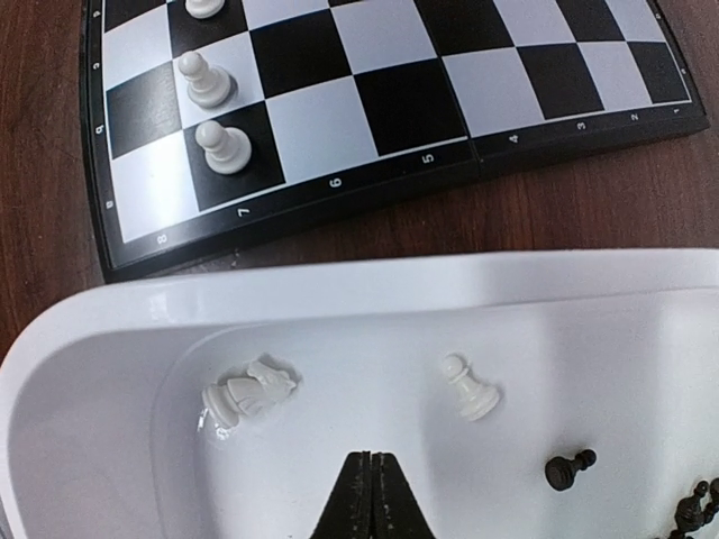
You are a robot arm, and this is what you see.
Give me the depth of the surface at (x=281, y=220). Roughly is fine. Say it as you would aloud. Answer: One hundred twenty-two millimetres.
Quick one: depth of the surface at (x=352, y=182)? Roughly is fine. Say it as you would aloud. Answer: One hundred twenty-one millimetres.
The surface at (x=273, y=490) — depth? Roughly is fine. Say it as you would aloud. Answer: One hundred thirty-five millimetres.
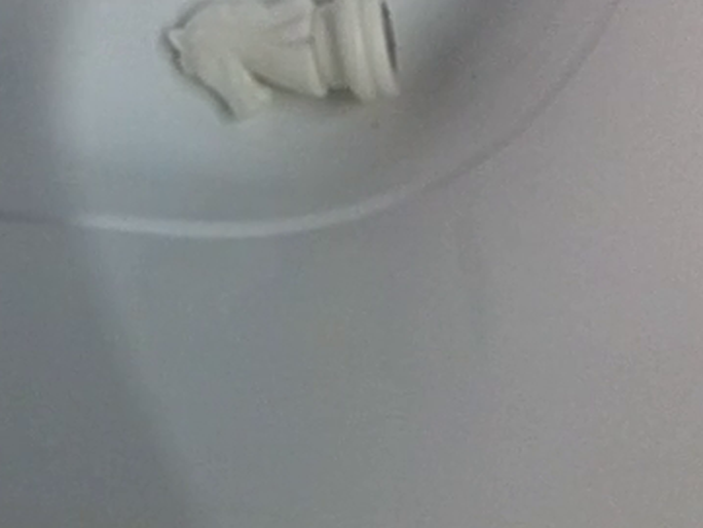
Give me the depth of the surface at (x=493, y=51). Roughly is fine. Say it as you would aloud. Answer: Ninety millimetres.
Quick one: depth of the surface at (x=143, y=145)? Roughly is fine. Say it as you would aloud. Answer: Ninety-four millimetres.
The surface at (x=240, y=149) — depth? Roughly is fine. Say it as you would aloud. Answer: Ninety-five millimetres.
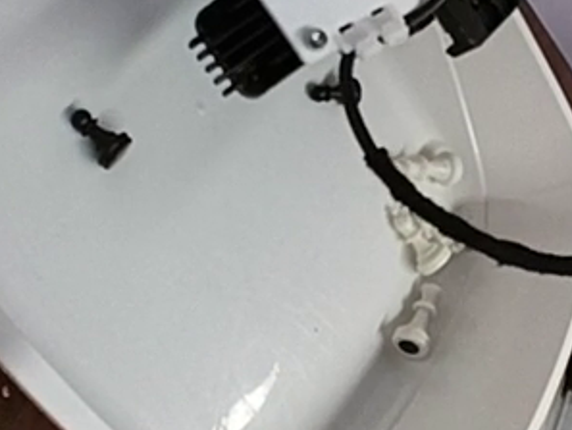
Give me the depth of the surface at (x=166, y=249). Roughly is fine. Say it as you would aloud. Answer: Two hundred fifty-three millimetres.
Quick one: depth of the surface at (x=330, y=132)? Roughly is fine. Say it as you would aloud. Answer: Three hundred sixteen millimetres.
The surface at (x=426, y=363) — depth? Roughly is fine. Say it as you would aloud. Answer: Three hundred seven millimetres.
